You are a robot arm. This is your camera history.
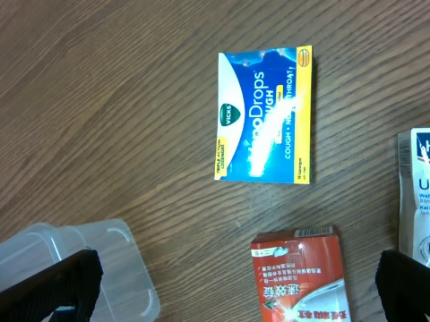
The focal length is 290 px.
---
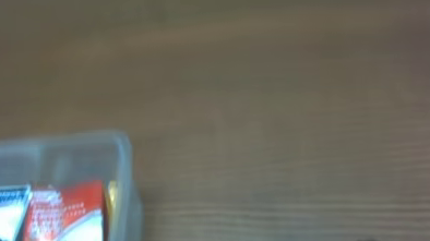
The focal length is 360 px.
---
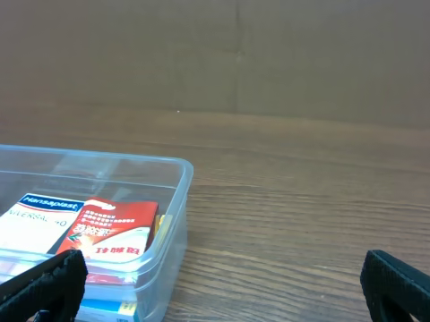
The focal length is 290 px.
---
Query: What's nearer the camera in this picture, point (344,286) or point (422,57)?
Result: Point (344,286).
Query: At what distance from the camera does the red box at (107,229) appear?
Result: 25.6 centimeters.
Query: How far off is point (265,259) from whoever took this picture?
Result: 30.4 centimeters.
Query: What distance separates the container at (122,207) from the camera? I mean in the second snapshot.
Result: 27.5 centimeters.
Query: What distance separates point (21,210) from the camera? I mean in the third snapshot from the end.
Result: 38.3 centimeters.
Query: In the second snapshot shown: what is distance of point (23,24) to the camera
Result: 62.2 centimeters.
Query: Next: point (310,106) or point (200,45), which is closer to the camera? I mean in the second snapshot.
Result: Point (310,106).
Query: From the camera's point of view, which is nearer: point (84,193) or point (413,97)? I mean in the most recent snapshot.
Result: Point (84,193).
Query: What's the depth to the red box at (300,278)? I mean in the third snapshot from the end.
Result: 22.2 centimeters.
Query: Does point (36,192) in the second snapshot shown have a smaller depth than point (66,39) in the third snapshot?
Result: Yes.
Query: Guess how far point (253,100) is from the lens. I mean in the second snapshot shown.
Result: 47.2 centimeters.
